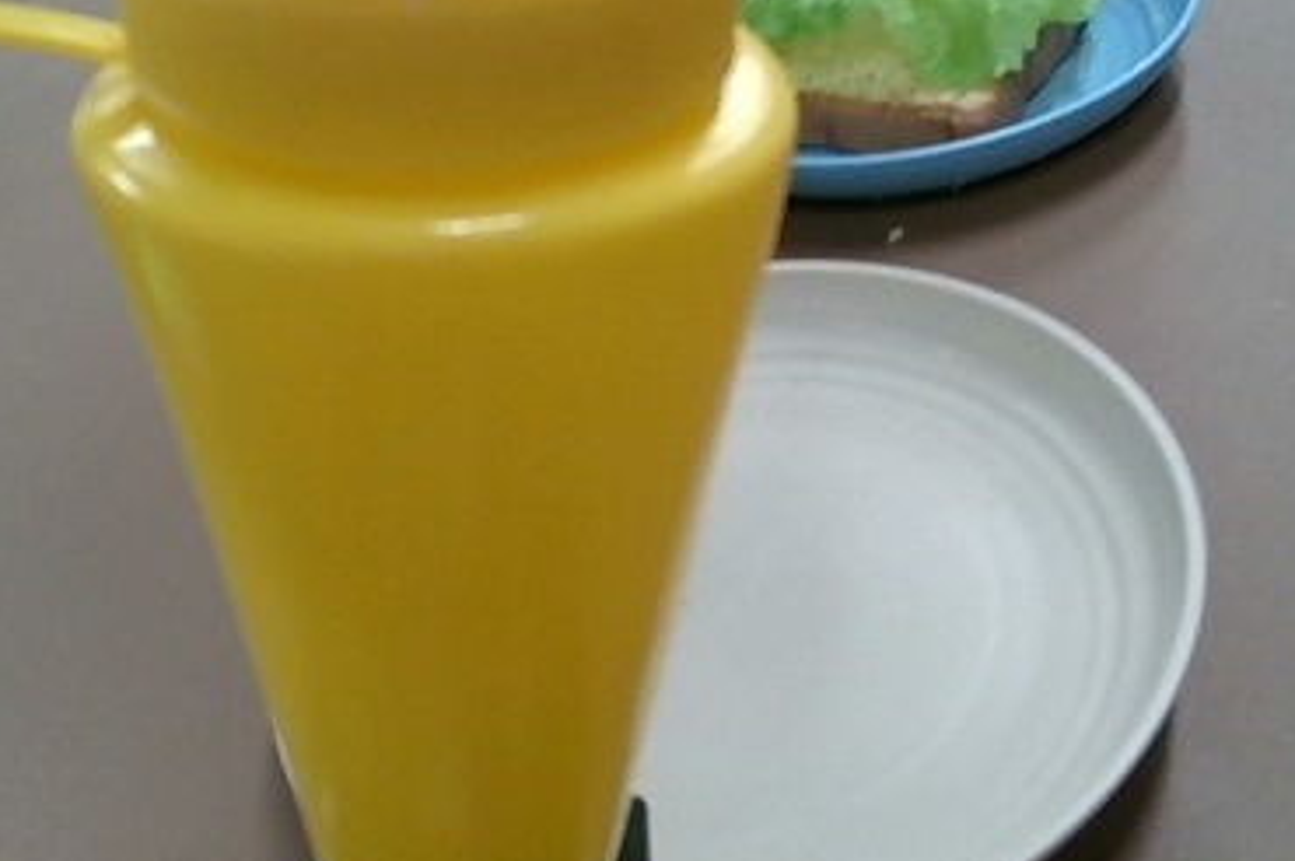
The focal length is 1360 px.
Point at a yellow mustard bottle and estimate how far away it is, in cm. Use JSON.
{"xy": [435, 145], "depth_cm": 8.4}
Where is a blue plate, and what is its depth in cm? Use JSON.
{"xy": [1149, 5], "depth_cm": 44.5}
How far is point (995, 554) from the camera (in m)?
0.293
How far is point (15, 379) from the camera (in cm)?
43.7
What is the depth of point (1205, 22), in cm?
46.0
